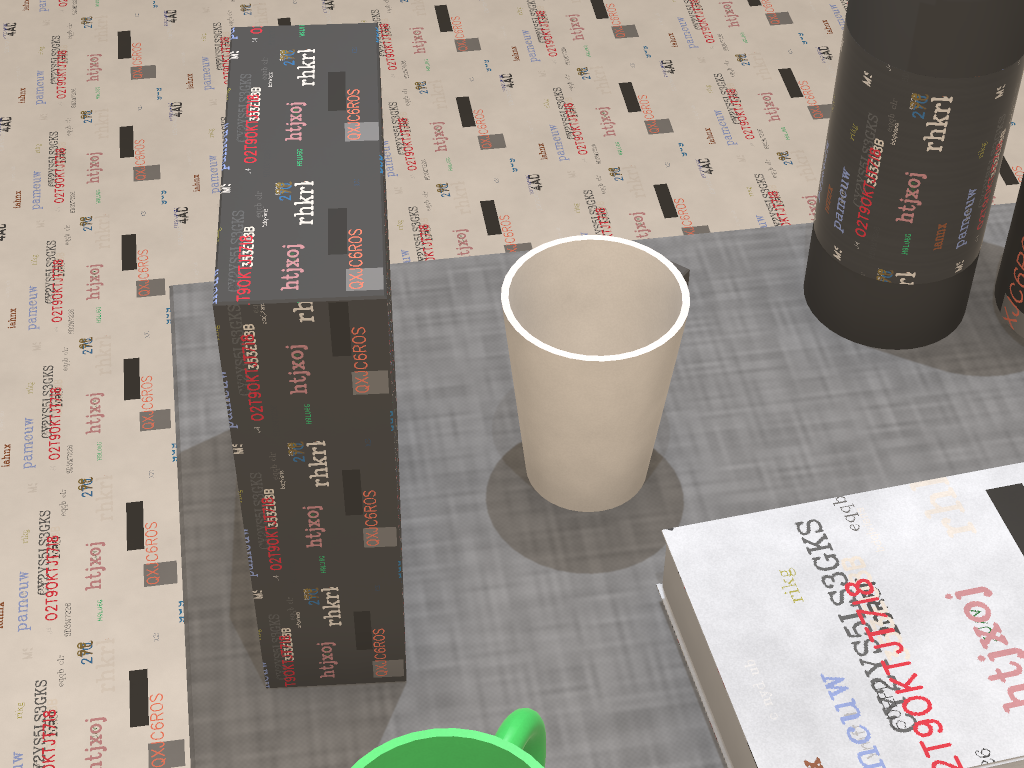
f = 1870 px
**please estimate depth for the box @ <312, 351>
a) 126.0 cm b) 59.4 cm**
b)

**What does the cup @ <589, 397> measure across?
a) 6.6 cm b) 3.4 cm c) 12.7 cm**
a)

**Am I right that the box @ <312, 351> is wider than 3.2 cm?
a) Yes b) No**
a)

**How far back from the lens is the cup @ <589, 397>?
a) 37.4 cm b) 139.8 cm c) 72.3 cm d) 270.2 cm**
c)

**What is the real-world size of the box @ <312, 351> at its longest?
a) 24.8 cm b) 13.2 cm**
a)

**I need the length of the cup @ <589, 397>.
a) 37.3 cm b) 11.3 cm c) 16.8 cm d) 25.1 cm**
b)

